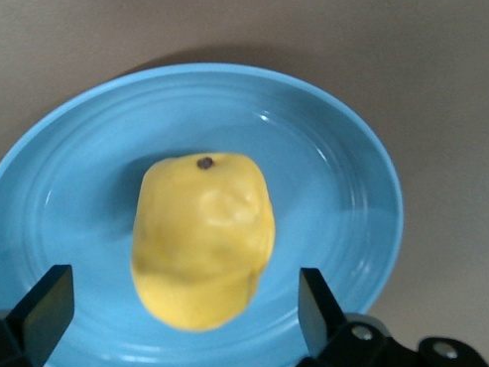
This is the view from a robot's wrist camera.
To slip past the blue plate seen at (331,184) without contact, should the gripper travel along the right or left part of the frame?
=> left
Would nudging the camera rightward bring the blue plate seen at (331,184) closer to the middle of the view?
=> yes
